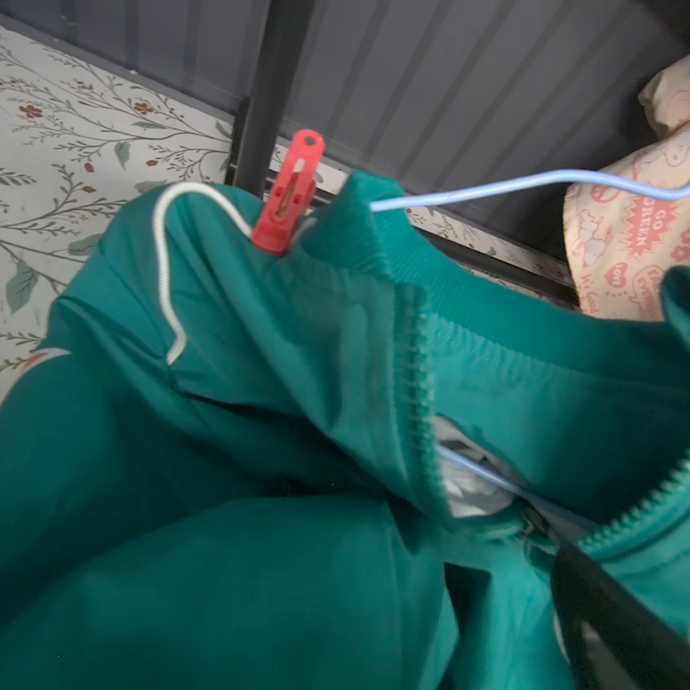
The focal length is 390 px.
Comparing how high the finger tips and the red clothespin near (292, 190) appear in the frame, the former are lower.
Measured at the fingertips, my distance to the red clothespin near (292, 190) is 0.12 metres.
